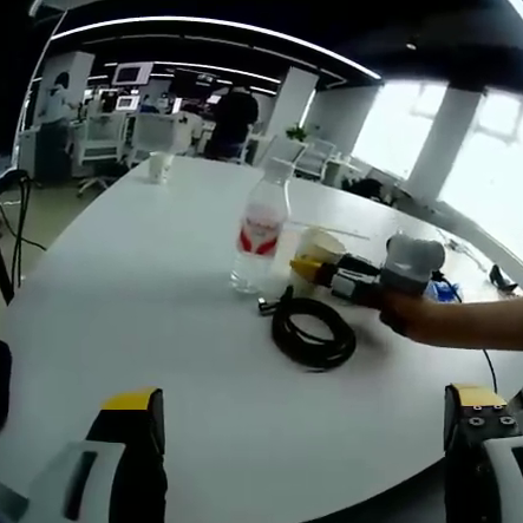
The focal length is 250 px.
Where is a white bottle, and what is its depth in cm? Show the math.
Location: (266, 213)
Edges: (242, 219), (280, 232)
Size in pixels = sqrt((280 - 242)^2 + (232 - 219)^2) = 40 px
Physical size ≈ 4.7 cm
Distance from the camera = focal length * physical size / size in pixels = 250 * 4.7 / 40 = 29.4 cm
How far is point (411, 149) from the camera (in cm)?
299.3
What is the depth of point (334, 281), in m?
0.309
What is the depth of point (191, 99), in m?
2.285
